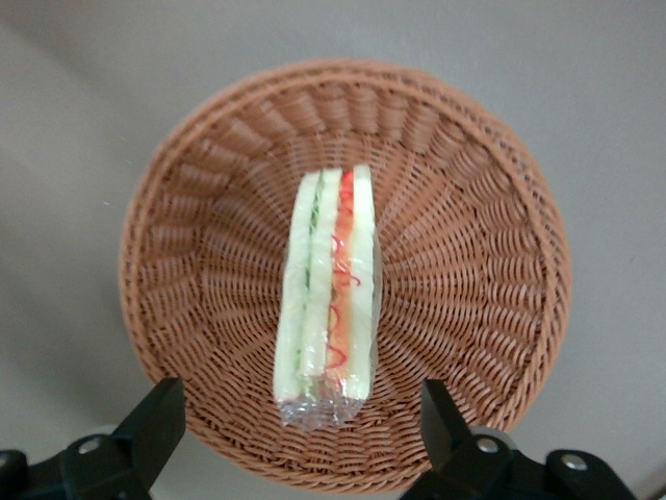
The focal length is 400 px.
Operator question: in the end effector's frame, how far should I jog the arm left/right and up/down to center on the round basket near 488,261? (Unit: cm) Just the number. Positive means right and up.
(+12.3, +2.6)
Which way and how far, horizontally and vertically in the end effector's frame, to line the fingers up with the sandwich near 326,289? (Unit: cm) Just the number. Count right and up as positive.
(+0.7, +2.6)
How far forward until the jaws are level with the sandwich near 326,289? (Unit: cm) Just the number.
5.6
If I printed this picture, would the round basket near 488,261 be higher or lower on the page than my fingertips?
higher
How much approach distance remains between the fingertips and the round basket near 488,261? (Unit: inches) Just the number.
5.2
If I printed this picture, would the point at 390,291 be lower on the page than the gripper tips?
no
